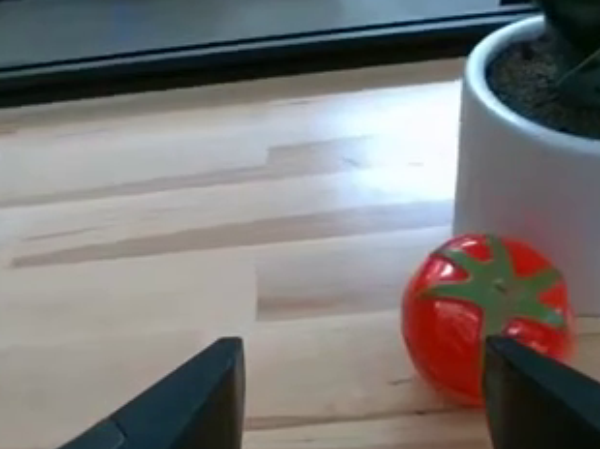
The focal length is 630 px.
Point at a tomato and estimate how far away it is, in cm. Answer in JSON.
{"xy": [482, 314], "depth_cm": 18.3}
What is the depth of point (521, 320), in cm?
18.1
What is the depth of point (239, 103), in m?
0.362
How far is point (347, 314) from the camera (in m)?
0.246
